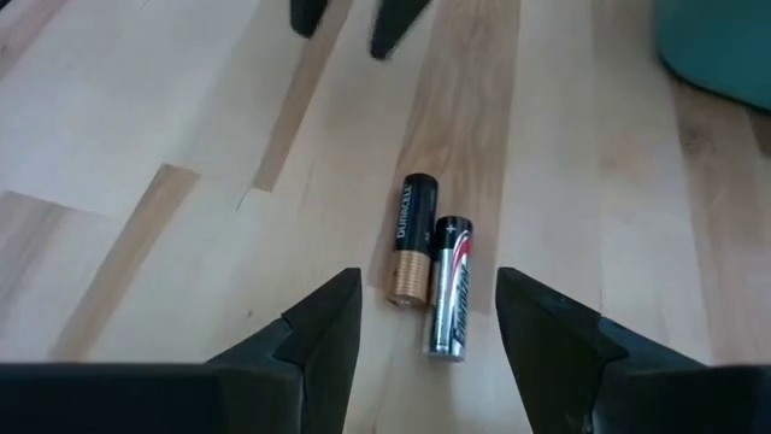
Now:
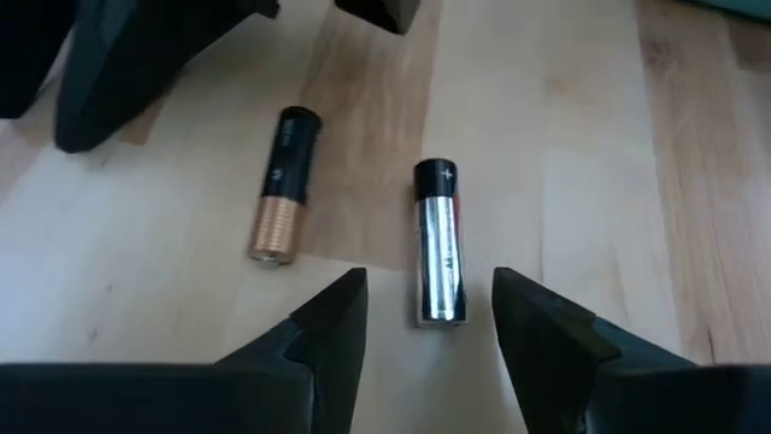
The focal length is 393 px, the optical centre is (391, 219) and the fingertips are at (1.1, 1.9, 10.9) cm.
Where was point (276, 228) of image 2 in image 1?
[410, 277]
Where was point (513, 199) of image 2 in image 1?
[578, 262]
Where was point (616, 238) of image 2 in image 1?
[663, 300]
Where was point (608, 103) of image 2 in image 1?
[652, 180]
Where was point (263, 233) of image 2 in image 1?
[400, 280]
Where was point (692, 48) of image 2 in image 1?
[721, 136]
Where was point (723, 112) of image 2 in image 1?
[749, 194]
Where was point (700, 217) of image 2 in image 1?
[733, 288]
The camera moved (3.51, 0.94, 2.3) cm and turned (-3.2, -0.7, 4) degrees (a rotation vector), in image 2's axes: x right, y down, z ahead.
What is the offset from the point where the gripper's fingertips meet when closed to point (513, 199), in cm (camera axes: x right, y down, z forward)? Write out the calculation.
Same point in image 1: (578, 262)
Lens distortion: small
Without the rotation = (578, 262) rotated by (3.2, 0.7, -4) degrees = (585, 227)
Disparity in x = 585 - 513 = 72 px
Pixels from centre = 585 - 391 = 194 px
Depth = (focal length · move right - pixels from centre · move ahead) / disparity = (393 · 3.51 - 194 · 2.3) / 72 = (1379.43 - 446.2) / 72 = 933.23 / 72 = 13.0 cm
Right of the camera = (x - centre x) · depth / focal length = (513 - 391) · 13.0 / 393 = 4.0 cm
Down from the camera = (y - centre y) · depth / focal length = (199 - 219) · 13.0 / 393 = -0.7 cm
From the fingertips = (right, down, depth) - fingertips = (4.0, -0.7, 13.0) - (1.1, 1.9, 10.9) = (2.9, -2.6, 2.1) cm
Is that point where the fingertips would close? no
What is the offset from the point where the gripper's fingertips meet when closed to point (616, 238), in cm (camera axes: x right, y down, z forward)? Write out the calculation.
Same point in image 1: (663, 300)
Lens distortion: small
Without the rotation = (663, 300) rotated by (3.2, 0.7, -4) degrees = (672, 259)
Disparity in x = 672 - 616 = 56 px
Pixels from centre = 672 - 391 = 281 px
Depth = (focal length · move right - pixels from centre · move ahead) / disparity = (393 · 3.51 - 281 · 2.3) / 56 = (1379.43 - 646.3) / 56 = 733.13 / 56 = 13.1 cm
Right of the camera = (x - centre x) · depth / focal length = (616 - 391) · 13.1 / 393 = 7.5 cm
Down from the camera = (y - centre y) · depth / focal length = (238 - 219) · 13.1 / 393 = 0.6 cm
From the fingertips = (right, down, depth) - fingertips = (7.5, 0.6, 13.1) - (1.1, 1.9, 10.9) = (6.4, -1.3, 2.2) cm
Is that point where the fingertips would close? no
